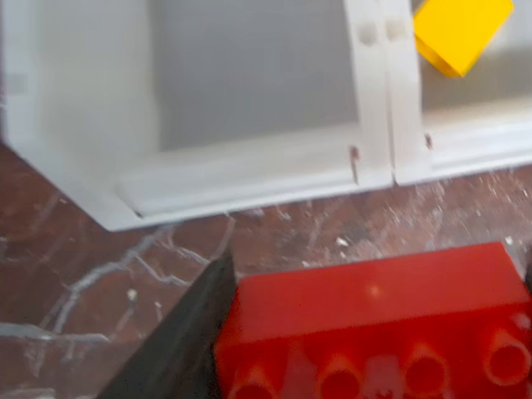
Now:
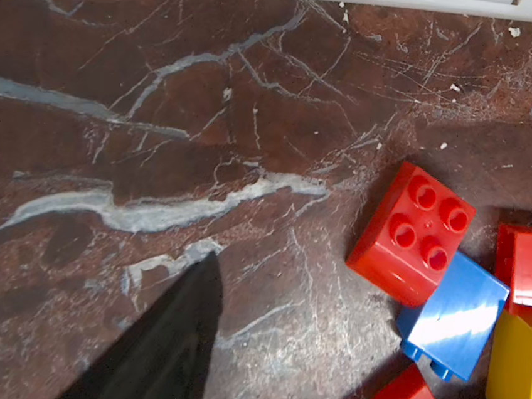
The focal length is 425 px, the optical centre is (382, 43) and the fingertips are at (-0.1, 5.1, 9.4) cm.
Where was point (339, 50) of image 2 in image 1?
[225, 232]
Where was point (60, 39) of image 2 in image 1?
out of view
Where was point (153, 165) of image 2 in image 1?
[82, 369]
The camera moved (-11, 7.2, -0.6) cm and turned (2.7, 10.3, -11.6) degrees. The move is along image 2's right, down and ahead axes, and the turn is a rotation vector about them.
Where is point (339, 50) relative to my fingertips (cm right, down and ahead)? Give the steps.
Match in image 1: (225, 232)
Lens distortion: small
Without the rotation = (225, 232) rotated by (-2.7, -10.3, 11.6) degrees = (84, 228)
Parallax in x = 84 − 339 = -255 px
Pixels from centre = 84 − 382 = -298 px
Depth = (focal length × move right − pixels from centre × move ahead) / parallax = (425 × (-11) − (-298) × (-0.6)) / (-255) = (-4675 − 178.8) / (-255) = -4853.8 / (-255) = 19.0 cm
Right of the camera = (x − centre x) × depth / focal length = (339 − 382) × 19.0 / 425 = -1.9 cm
Down from the camera = (y − centre y) × depth / focal length = (50 − 43) × 19.0 / 425 = 0.3 cm
Offset = (right, down, depth) − fingertips = (-1.9, 0.3, 19.0) − (-0.1, 5.1, 9.4) = (-1.8, -4.8, 9.6) cm
Between the fingers? no
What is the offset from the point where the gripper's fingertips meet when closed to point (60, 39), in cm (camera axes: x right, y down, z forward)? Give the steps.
Match in image 1: out of view, so can't triangulate
Depth ≈ 16.4 cm
Right of the camera = (x − centre x) × depth / focal length = (60 − 382) × 16.4 / 425 = -12.4 cm
Down from the camera = (y − centre y) × depth / focal length = (39 − 43) × 16.4 / 425 = -0.2 cm
Offset = (right, down, depth) − fingertips = (-12.4, -0.2, 16.4) − (-0.1, 5.1, 9.4) = (-12.3, -5.3, 7.0) cm
Between the fingers? no
